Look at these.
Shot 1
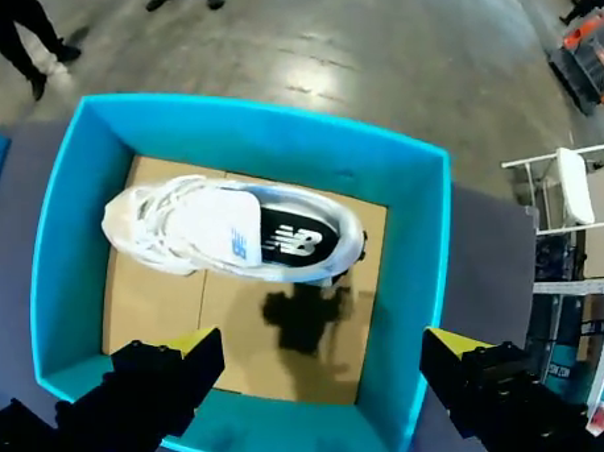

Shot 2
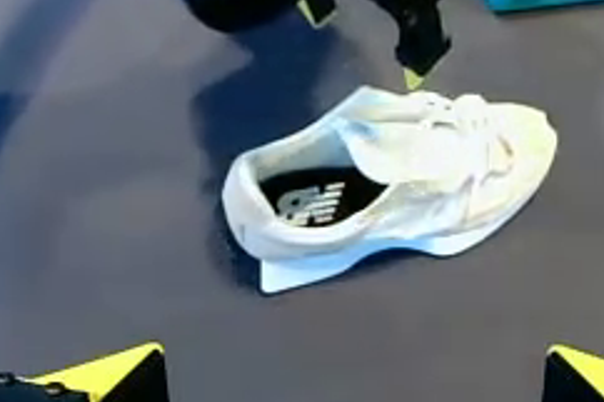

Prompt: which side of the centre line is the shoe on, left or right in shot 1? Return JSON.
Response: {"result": "left"}

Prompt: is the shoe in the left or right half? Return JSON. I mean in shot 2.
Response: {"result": "right"}

